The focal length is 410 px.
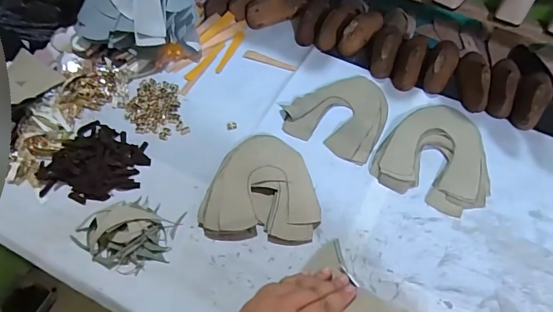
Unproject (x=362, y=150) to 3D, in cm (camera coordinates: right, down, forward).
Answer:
(14.5, -0.9, 69.5)

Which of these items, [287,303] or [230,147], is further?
[230,147]

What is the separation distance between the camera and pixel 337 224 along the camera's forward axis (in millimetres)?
631

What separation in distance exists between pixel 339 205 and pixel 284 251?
0.384 ft

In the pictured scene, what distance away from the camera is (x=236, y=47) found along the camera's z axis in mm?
852

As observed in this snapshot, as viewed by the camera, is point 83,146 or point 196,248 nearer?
point 196,248

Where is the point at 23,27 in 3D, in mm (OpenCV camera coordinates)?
(-492, -250, 806)

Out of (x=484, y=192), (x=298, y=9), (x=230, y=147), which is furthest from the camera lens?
(x=298, y=9)

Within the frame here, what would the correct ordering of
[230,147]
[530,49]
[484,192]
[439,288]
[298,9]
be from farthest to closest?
[530,49], [298,9], [230,147], [484,192], [439,288]

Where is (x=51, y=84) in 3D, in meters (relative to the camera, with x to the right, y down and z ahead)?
(-0.431, -0.137, 0.793)

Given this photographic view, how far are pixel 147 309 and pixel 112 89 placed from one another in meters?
0.43

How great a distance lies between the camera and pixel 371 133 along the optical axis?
71.2 centimetres

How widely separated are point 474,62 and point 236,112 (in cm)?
43.9

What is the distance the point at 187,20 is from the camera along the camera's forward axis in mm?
791

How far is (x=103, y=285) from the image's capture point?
22.78 inches

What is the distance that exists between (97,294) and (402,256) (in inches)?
17.01

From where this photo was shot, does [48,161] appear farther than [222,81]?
No

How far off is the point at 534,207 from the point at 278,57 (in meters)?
0.52

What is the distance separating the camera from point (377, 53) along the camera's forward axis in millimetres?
798

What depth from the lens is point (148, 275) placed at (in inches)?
23.37

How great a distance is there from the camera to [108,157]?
2.247ft

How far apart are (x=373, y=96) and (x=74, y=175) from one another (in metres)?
0.53

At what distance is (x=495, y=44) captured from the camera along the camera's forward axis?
1.02m
